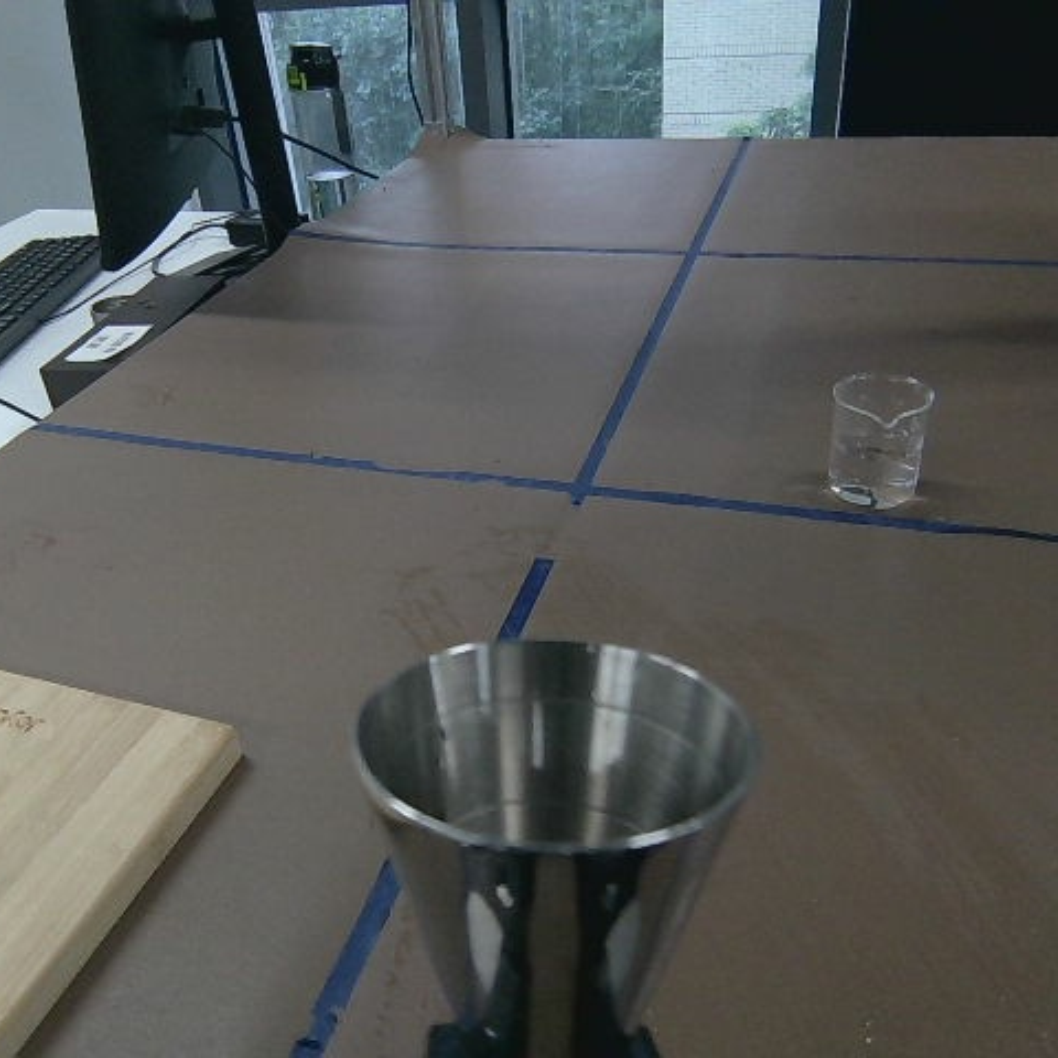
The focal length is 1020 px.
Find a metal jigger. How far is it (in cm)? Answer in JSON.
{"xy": [556, 783], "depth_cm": 19.2}
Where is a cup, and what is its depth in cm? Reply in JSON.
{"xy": [858, 468], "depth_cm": 55.3}
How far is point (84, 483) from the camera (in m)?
0.648
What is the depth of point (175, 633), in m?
0.512
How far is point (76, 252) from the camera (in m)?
1.328
